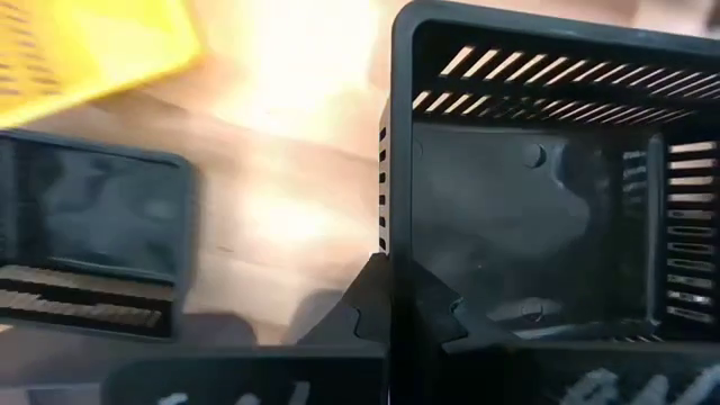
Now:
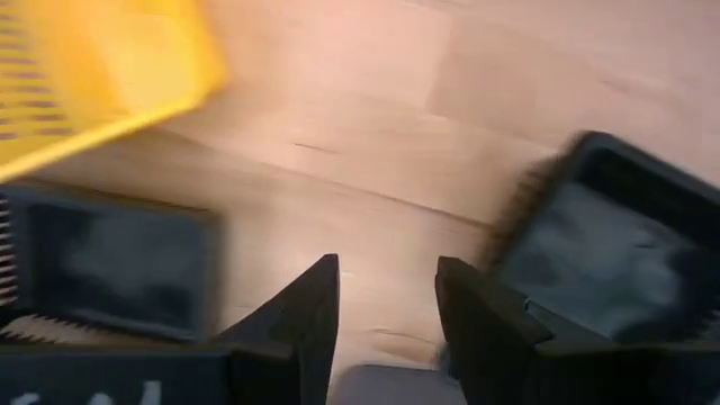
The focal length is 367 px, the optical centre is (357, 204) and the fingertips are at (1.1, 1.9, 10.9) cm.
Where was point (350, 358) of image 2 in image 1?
[306, 291]
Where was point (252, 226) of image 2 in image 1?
[223, 178]
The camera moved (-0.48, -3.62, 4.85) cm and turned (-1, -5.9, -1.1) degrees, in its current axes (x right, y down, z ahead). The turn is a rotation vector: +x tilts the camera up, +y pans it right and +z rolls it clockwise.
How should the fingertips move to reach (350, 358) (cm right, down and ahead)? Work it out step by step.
Match in image 1: (306, 291)
Lens distortion: small
Corrected for the turn = (306, 291) rotated by (1, 5.9, 1.1) degrees = (343, 283)
Parallax in y = 283 − 358 = -75 px
Pixels from centre = 283 − 204 = 79 px
Depth = (focal length × move down − pixels from centre × move ahead) ÷ parallax = (367 × (-3.62) − 79 × 4.85) ÷ (-75) = (-1328.54 − 383.15) ÷ (-75) = -1711.69 ÷ (-75) = 22.8 cm
Right of the camera = (x − centre x) × depth ÷ focal length = (350 − 357) × 22.8 ÷ 367 = -0.4 cm
Down from the camera = (y − centre y) × depth ÷ focal length = (358 − 204) × 22.8 ÷ 367 = 9.6 cm
From the fingertips = (right, down, depth) − fingertips = (-0.4, 9.6, 22.8) − (1.1, 1.9, 10.9) = (-1.5, 7.7, 11.9) cm
Between the fingers? no
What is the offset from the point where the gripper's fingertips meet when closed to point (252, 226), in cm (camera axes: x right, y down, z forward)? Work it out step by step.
Match in image 1: (223, 178)
Lens distortion: small
Corrected for the turn = (223, 178) rotated by (1, 5.9, 1.1) degrees = (265, 170)
Parallax in y = 170 − 226 = -56 px
Pixels from centre = 170 − 204 = -34 px
Depth = (focal length × move down − pixels from centre × move ahead) ÷ parallax = (367 × (-3.62) − (-34) × 4.85) ÷ (-56) = (-1328.54 − (-164.9)) ÷ (-56) = -1163.64 ÷ (-56) = 20.8 cm
Right of the camera = (x − centre x) × depth ÷ focal length = (252 − 357) × 20.8 ÷ 367 = -6.0 cm
Down from the camera = (y − centre y) × depth ÷ focal length = (226 − 204) × 20.8 ÷ 367 = 1.2 cm
From the fingertips = (right, down, depth) − fingertips = (-6.0, 1.2, 20.8) − (1.1, 1.9, 10.9) = (-7.1, -0.7, 9.9) cm
Between the fingers? no
